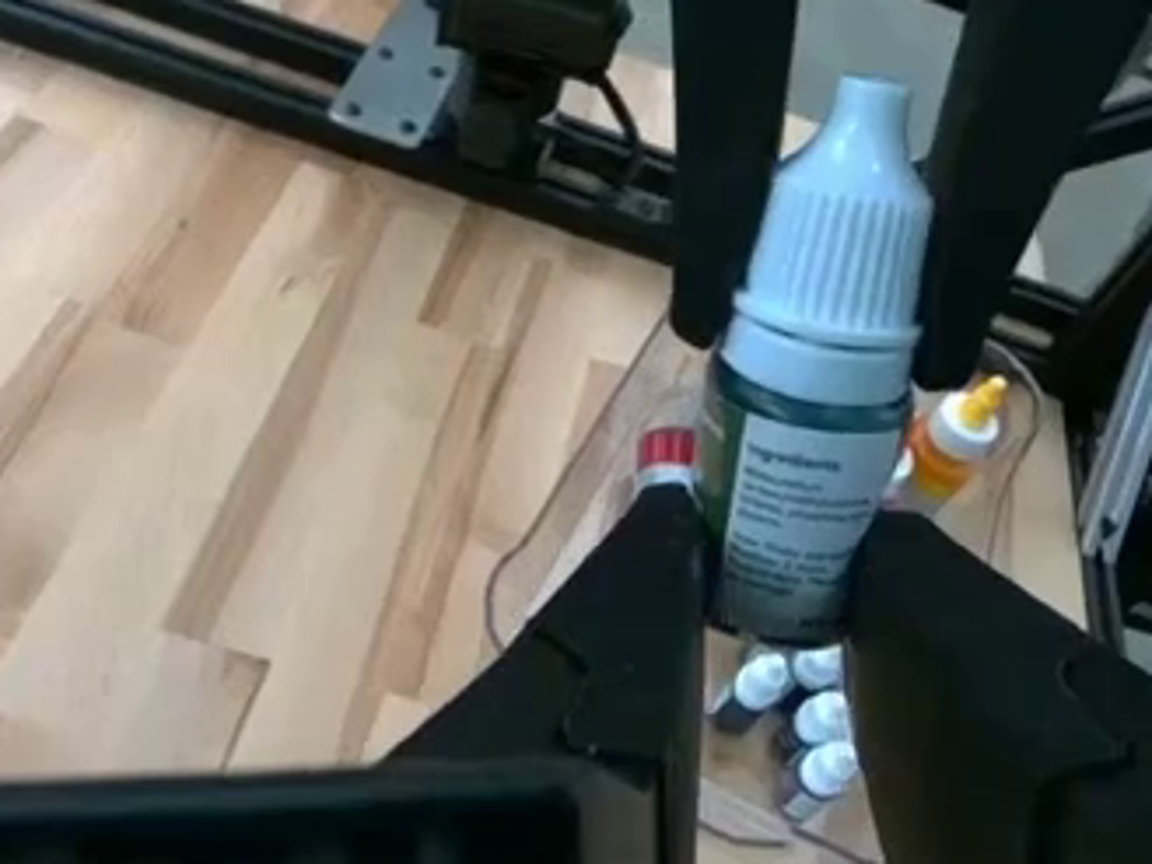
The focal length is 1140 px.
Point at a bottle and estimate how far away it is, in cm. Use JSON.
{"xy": [807, 390], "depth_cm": 8.9}
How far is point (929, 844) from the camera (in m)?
0.080
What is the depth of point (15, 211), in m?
0.519
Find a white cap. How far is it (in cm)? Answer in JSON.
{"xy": [831, 285], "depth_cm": 8.8}
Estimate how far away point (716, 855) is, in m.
0.432
